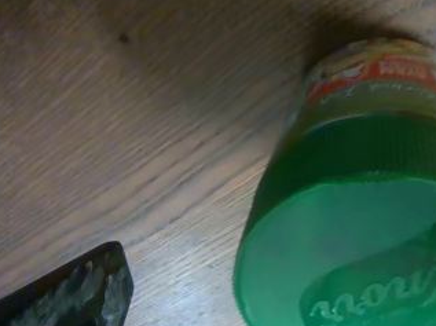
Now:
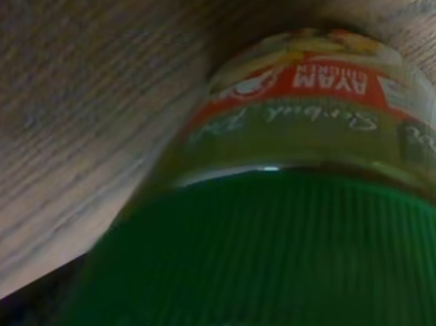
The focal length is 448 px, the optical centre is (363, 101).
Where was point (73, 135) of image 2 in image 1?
[203, 111]
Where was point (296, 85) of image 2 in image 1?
[382, 72]
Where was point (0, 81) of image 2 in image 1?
[159, 71]
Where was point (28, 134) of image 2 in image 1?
[172, 109]
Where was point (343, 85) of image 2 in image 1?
[411, 73]
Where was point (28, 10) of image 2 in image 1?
[185, 22]
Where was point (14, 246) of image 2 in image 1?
[148, 196]
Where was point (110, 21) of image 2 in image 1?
[240, 30]
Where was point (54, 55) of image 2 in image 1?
[198, 53]
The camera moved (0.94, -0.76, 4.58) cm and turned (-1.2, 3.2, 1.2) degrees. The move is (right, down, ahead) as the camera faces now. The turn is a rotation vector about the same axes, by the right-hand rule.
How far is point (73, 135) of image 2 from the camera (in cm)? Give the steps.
Match in image 1: (203, 111)
Lens distortion: small
Without the rotation = (203, 111) rotated by (1.2, -3.2, -1.2) degrees = (174, 105)
Disparity in x = 174 - 73 = 101 px
Pixels from centre = 174 - 363 = -189 px
Depth = (focal length * move right - pixels from centre * move ahead) / disparity = (448 * 0.94 - (-189) * 4.58) / 101 = (421.12 - (-865.62)) / 101 = 1286.74 / 101 = 12.7 cm
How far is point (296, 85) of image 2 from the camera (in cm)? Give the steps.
Match in image 1: (382, 72)
Lens distortion: small
Without the rotation = (382, 72) rotated by (1.2, -3.2, -1.2) degrees = (356, 62)
Disparity in x = 356 - 296 = 60 px
Pixels from centre = 356 - 363 = -7 px
Depth = (focal length * move right - pixels from centre * move ahead) / disparity = (448 * 0.94 - (-7) * 4.58) / 60 = (421.12 - (-32.06)) / 60 = 453.18 / 60 = 7.6 cm
